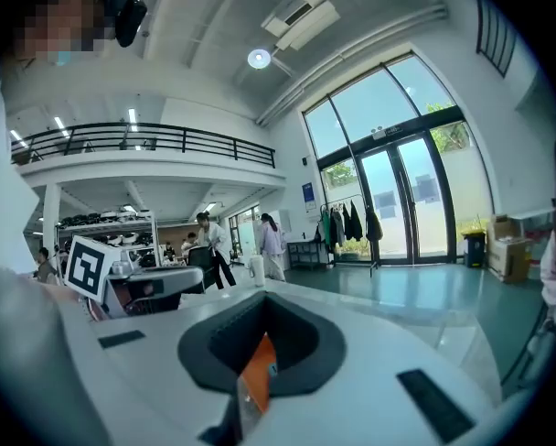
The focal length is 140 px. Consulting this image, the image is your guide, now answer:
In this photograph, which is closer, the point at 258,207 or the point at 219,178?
the point at 219,178

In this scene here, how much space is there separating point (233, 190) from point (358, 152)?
348.1 centimetres

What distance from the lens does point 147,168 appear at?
1650 mm

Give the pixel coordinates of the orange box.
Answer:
(258, 369)

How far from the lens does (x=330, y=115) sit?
292.1 centimetres

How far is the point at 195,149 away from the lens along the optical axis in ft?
8.127

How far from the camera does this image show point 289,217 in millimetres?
3906

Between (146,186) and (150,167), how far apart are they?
1163mm

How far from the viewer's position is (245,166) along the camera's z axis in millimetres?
3000

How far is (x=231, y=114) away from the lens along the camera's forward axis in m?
3.347

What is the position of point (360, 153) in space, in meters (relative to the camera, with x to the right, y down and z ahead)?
(1.795, -1.500, 2.565)

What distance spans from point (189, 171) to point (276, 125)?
321.9 cm

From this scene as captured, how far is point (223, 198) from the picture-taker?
178.54 inches

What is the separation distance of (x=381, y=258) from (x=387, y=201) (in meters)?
1.165

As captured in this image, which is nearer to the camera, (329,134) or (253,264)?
(253,264)

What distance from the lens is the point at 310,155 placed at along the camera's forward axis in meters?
3.228

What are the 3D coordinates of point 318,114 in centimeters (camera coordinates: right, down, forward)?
(114.0, -297.7, 314.6)
